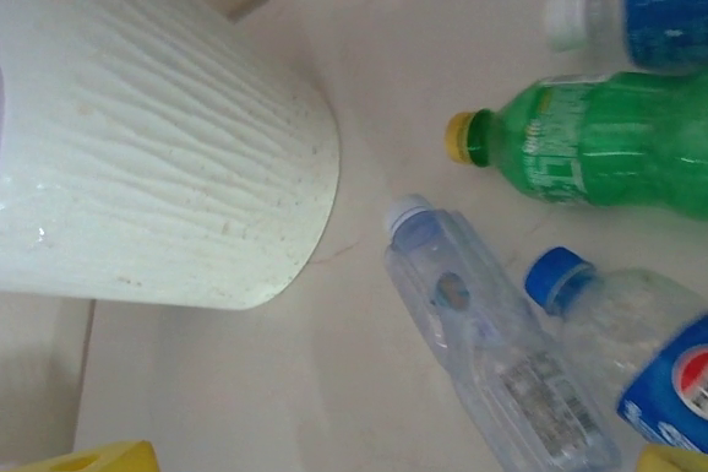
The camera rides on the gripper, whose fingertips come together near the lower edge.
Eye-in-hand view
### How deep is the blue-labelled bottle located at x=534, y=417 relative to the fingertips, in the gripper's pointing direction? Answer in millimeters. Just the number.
96

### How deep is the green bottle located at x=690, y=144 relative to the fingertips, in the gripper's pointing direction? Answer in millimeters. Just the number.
119

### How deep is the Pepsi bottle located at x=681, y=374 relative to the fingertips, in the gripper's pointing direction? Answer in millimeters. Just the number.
73

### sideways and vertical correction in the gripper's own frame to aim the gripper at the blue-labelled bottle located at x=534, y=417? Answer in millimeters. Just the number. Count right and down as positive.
[61, 71]

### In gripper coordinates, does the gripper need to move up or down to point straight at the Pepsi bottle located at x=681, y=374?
down

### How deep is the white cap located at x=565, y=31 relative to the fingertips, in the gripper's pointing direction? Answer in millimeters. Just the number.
207

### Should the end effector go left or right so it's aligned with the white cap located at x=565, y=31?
right

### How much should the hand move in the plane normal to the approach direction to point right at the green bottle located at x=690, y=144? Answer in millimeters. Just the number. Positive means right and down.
[111, -42]

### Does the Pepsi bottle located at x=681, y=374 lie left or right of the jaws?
right

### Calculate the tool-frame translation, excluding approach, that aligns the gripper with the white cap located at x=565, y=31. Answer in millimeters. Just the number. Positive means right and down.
[85, -83]

